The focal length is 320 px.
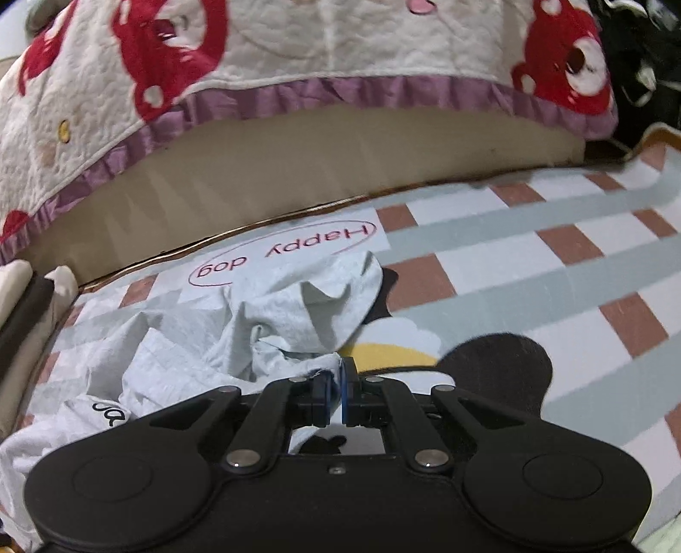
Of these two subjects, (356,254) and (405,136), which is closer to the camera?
(356,254)

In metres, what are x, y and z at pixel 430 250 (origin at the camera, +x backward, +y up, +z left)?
(-0.356, 0.031, -0.103)

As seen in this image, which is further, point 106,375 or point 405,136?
point 405,136

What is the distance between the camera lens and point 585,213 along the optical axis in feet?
1.128

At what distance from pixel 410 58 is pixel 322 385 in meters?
0.411

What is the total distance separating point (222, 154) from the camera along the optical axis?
43.1cm

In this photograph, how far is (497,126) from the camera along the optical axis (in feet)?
1.388

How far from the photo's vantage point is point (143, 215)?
18.73 inches

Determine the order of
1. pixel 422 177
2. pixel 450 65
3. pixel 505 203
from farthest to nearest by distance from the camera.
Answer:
1. pixel 422 177
2. pixel 505 203
3. pixel 450 65

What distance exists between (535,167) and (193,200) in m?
0.589

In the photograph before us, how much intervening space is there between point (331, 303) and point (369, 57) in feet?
1.063

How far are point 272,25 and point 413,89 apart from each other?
0.208m

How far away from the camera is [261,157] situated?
0.443 m

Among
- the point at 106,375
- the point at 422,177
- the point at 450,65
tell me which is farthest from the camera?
the point at 422,177

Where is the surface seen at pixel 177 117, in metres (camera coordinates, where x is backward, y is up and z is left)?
(-0.365, 0.227, 0.228)

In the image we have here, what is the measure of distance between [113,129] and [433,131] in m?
0.497

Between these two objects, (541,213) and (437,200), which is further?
(437,200)

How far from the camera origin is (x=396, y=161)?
462mm

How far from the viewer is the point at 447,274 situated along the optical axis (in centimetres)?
31.8

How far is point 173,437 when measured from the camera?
5.6 cm

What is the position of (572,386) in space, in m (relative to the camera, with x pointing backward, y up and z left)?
(-0.190, -0.083, -0.183)

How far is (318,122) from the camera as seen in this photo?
415 mm

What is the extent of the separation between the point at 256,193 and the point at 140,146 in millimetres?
207
